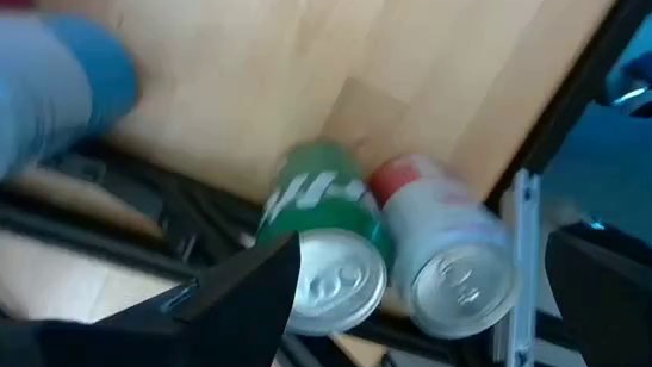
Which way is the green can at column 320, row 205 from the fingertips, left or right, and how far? Just about 0.036 metres left.
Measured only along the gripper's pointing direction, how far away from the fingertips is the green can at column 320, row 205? Still 0.066 metres.
